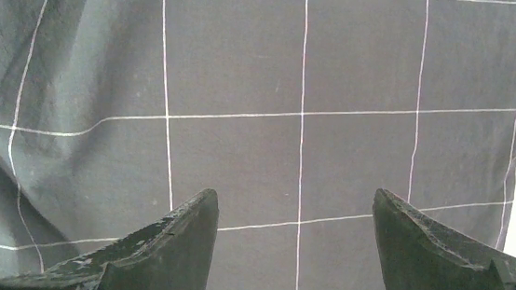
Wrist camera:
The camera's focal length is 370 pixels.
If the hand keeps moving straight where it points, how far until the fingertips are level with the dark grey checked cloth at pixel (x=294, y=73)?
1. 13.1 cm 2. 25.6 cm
1
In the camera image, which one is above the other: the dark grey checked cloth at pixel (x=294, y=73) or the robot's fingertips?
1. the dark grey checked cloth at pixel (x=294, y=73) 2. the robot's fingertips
1
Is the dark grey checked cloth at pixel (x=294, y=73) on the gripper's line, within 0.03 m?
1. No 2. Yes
1
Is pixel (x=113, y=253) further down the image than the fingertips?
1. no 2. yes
2
